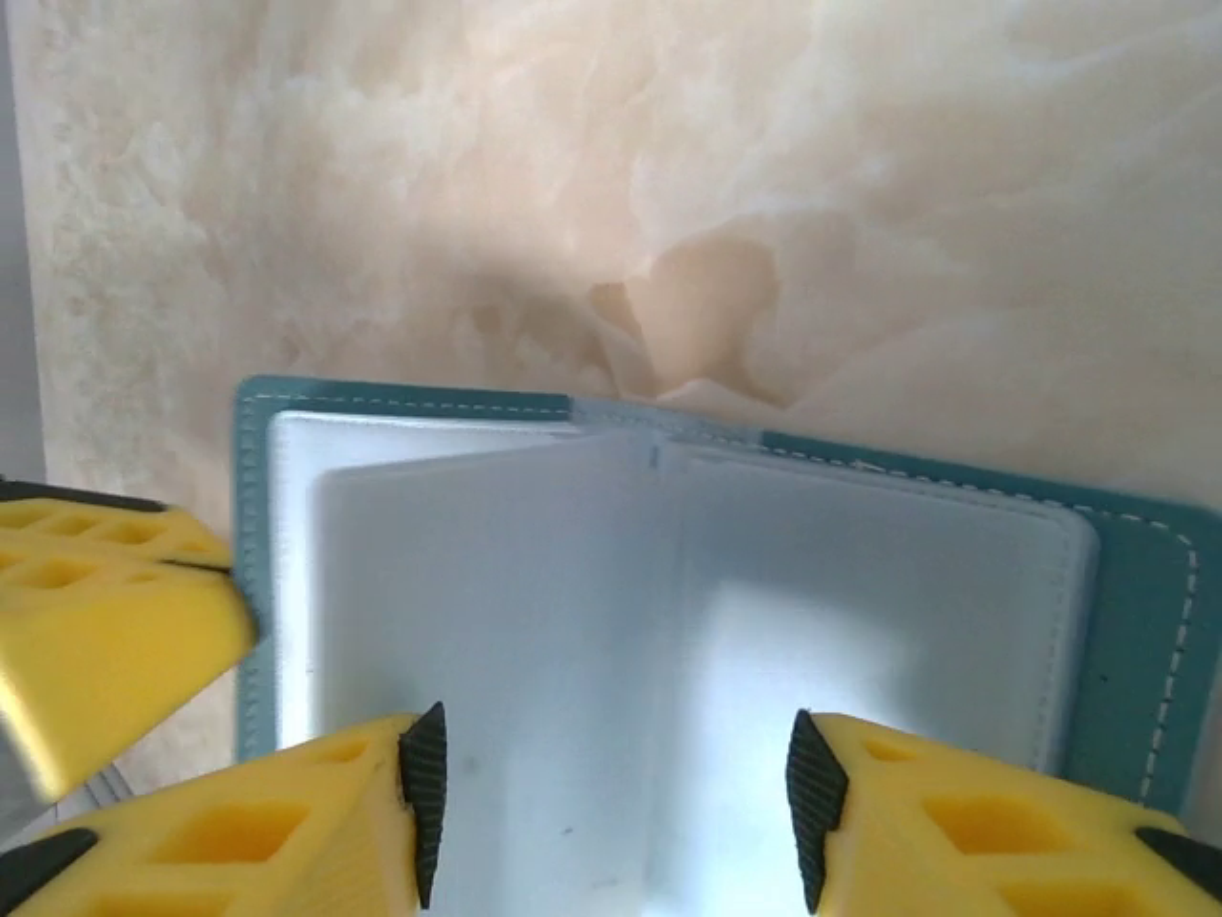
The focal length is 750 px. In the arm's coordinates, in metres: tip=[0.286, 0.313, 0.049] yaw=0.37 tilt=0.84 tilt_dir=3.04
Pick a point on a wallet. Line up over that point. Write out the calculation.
Wallet: at (621, 587)
Going straight down, the gripper lands at: (779, 669)
Gap right in the picture ≈ -0.026 m
Gap up in the picture ≈ 0.011 m
Picture right, in the arm's axes = (cos(yaw), sin(yaw)) = (cos(0.37), sin(0.37)) = (0.932, 0.362)
Picture up, in the arm's axes = (-sin(yaw), cos(yaw)) = (-0.362, 0.932)
Move = gap right · picture right + gap up · picture up = -0.026 · (0.932, 0.362) + 0.011 · (-0.362, 0.932) = (-0.028, 0.001) m
Target = tip + move = (0.286, 0.313) + (-0.028, 0.001) = (0.258, 0.314) m
Length of the move = √((-0.028)² + 0.001²) = 0.028 m
Already lined up (within 0.02 m)? 0.028 ≥ 0.02, so no
